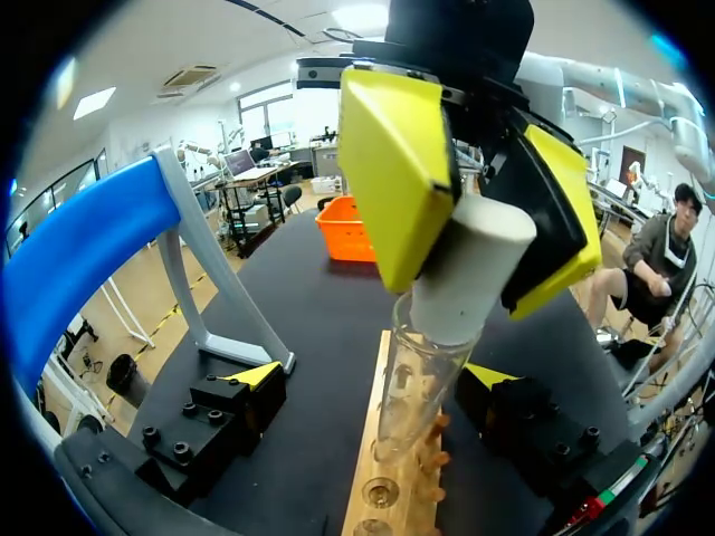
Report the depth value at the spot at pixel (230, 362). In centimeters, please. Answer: 27.0 cm
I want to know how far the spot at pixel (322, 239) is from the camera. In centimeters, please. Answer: 53.8 cm
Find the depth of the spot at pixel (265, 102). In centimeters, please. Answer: 411.5 cm
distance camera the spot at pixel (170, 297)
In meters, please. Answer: 1.593 m
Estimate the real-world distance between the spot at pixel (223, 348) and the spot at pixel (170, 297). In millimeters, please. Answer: 2088 mm
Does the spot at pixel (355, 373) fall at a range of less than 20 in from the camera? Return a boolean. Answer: True
